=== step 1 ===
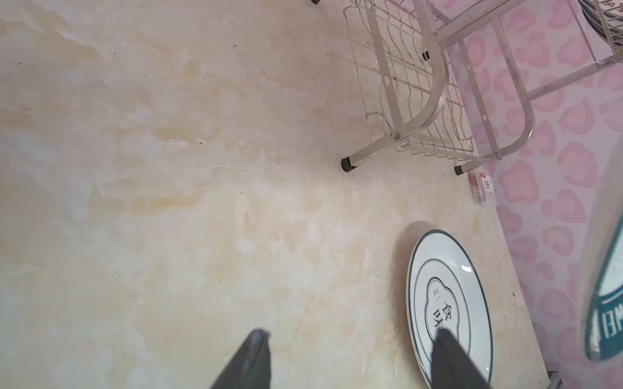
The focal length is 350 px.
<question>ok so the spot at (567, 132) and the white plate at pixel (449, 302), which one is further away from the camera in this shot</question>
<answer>the spot at (567, 132)</answer>
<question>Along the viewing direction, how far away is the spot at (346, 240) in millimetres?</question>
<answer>389mm or so.</answer>
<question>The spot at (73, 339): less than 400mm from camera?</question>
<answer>Yes.</answer>
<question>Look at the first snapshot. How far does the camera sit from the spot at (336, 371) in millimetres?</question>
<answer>Estimated at 338mm.</answer>
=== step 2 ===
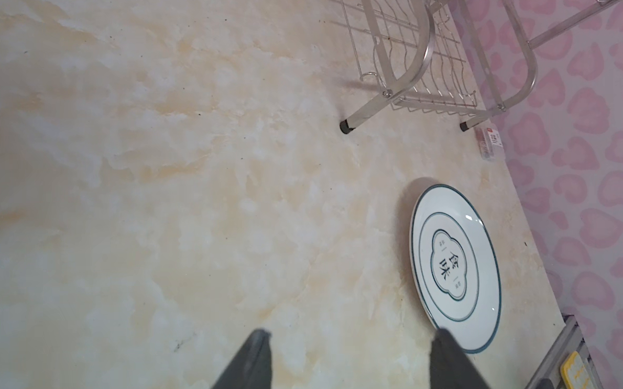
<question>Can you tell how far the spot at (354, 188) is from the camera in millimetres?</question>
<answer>Roughly 412mm from the viewpoint.</answer>
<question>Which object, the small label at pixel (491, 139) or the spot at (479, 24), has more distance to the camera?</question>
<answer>The spot at (479, 24) is the farther one.</answer>
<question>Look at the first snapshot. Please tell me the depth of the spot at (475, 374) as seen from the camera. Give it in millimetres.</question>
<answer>Its depth is about 76mm.</answer>
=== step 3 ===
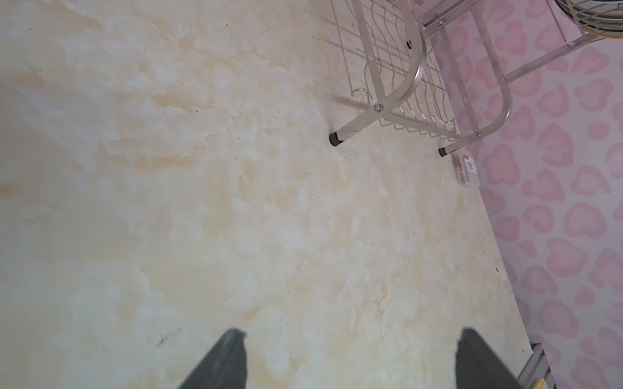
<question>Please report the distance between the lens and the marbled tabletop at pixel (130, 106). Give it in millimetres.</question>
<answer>285mm.</answer>
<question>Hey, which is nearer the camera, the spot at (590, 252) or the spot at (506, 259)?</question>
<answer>Closer: the spot at (590, 252)</answer>
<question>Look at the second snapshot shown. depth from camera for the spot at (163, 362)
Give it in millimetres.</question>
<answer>It's about 265mm away.</answer>
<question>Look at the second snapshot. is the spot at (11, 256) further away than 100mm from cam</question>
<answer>Yes.</answer>
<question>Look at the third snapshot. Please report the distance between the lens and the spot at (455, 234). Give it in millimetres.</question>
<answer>I'd say 598mm.</answer>
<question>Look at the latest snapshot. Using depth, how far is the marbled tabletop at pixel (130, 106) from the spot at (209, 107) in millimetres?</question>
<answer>roughly 67mm</answer>
